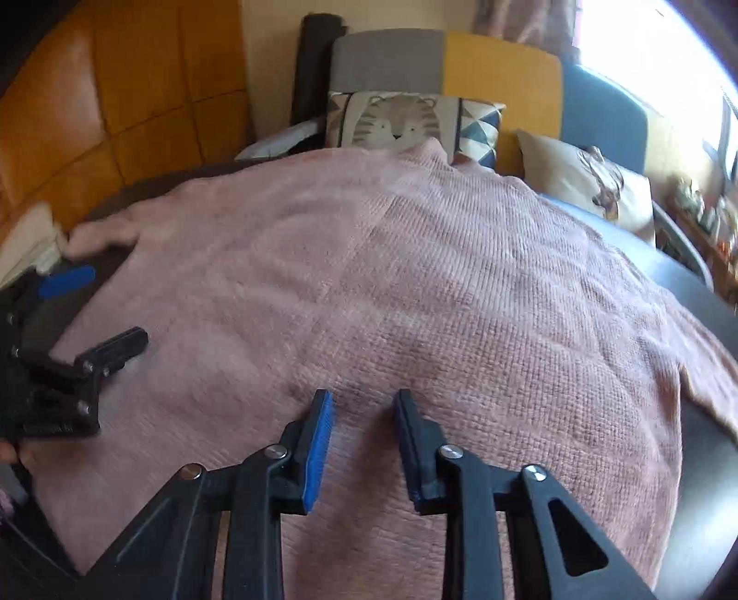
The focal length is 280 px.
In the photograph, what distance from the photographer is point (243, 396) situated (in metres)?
0.12

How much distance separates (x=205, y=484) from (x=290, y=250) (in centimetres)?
17.1

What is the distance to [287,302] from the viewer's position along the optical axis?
167 millimetres

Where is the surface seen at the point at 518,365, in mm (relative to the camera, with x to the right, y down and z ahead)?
(82, 23, 132)

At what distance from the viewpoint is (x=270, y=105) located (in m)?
1.00

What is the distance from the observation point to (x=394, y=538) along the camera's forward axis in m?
0.08

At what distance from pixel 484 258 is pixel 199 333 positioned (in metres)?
0.20

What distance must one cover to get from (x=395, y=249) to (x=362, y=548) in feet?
0.60

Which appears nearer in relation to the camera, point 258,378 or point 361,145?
point 258,378

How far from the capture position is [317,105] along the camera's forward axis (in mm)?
799

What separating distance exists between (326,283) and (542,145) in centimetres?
80.6

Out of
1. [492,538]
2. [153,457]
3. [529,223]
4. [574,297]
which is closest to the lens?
[492,538]

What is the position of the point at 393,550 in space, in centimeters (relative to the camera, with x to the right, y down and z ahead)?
(1.1, 8.6, 8.1)

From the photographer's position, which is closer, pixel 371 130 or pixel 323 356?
pixel 323 356

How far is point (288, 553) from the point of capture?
0.08 meters

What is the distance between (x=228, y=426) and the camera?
113 millimetres

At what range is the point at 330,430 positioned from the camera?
0.365 feet

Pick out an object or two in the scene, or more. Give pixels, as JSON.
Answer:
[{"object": "pale deer cushion", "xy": [590, 184]}]
